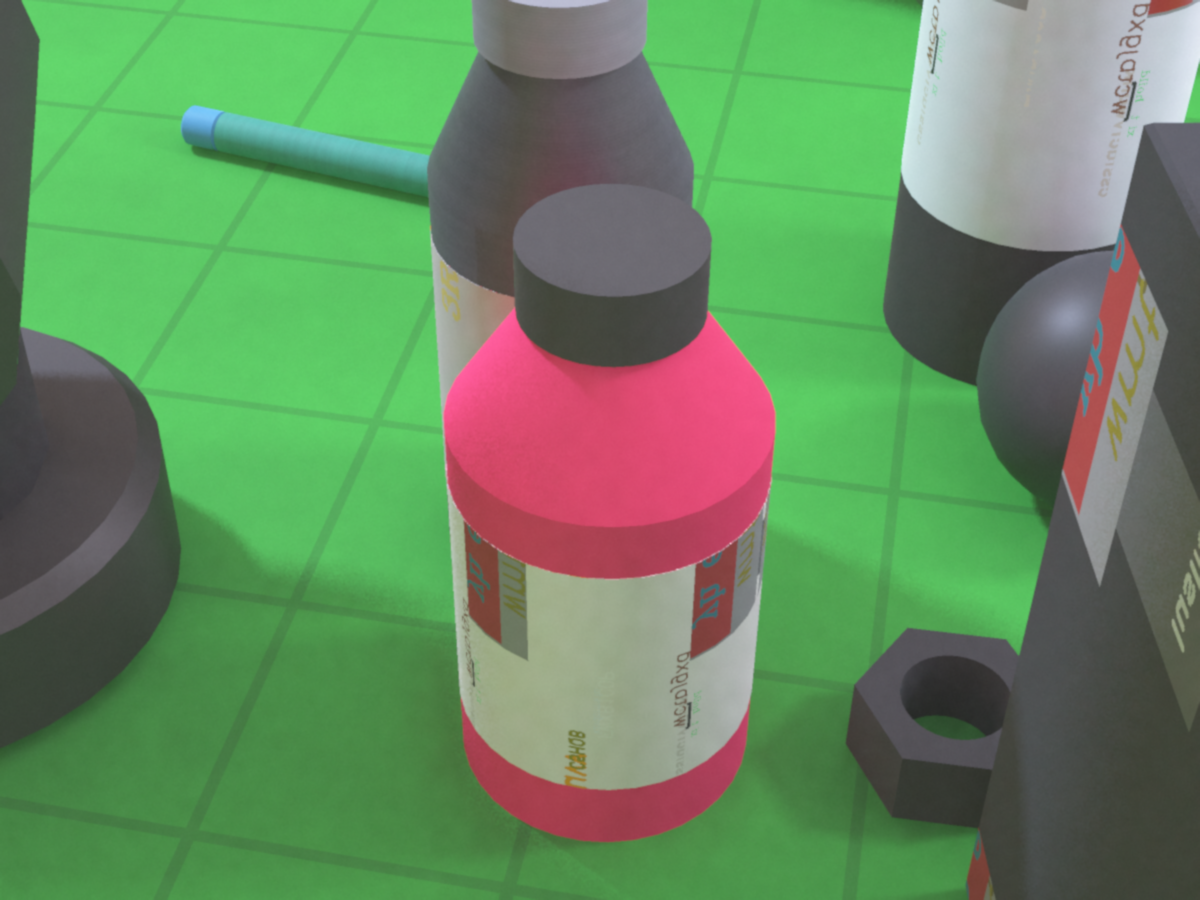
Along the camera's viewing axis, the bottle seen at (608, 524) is 275 millimetres out.
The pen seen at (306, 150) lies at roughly 487 millimetres from the camera.
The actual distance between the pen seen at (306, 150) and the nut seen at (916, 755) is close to 253 millimetres.
